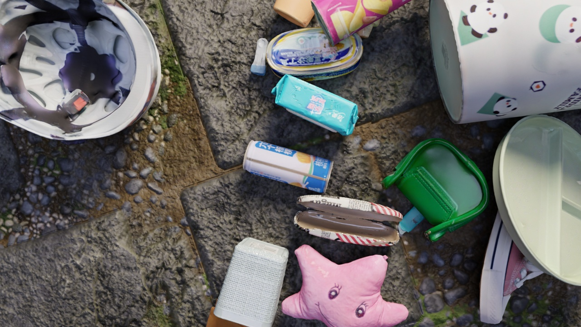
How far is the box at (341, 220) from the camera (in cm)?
64.0
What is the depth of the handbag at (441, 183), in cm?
61.0
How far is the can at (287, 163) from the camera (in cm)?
65.2
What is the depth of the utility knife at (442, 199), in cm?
64.8
